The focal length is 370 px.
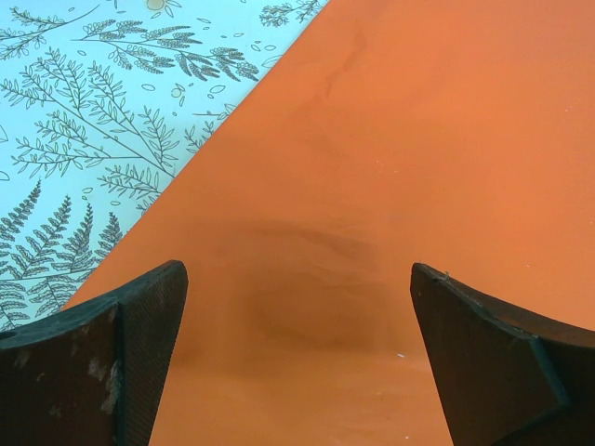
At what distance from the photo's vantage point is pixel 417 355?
173mm

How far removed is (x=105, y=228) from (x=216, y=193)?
0.06 metres

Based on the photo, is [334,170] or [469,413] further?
[334,170]

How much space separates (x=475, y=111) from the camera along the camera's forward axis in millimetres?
212

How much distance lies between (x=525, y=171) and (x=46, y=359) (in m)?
0.23

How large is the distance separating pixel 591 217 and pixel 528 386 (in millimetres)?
173

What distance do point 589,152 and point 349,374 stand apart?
186 mm

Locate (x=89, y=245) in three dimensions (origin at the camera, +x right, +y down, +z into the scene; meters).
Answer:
(-0.103, 0.011, 0.182)

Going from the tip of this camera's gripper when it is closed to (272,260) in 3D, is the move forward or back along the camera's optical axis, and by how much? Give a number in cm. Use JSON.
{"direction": "forward", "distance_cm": 3.4}

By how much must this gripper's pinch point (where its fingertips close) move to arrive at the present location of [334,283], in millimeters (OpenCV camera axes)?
(19, 11, 32)

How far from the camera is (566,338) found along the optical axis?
2.73 inches

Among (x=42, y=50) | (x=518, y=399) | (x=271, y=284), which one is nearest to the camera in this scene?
(x=518, y=399)

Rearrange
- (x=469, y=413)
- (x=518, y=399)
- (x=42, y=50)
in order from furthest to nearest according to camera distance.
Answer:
(x=42, y=50) > (x=469, y=413) > (x=518, y=399)

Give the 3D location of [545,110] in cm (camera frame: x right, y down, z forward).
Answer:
(15.0, -6.8, 21.4)

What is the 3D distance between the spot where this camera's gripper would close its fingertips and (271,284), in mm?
35

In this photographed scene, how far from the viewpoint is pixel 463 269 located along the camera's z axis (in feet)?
0.61

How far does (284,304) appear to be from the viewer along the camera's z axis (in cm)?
17.7

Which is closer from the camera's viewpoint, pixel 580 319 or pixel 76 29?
pixel 580 319

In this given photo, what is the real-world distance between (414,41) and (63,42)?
0.21 meters

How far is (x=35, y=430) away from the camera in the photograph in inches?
2.69

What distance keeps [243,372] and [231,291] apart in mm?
38

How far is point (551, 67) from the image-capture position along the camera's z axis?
0.22 metres

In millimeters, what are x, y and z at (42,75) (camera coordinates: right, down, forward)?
(-146, -86, 209)

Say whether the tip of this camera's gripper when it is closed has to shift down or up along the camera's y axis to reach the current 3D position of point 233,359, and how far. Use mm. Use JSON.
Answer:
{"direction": "down", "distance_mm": 44}

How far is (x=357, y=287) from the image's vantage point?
0.18 meters

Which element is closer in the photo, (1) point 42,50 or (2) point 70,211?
(2) point 70,211

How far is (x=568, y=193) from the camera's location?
19.9 centimetres
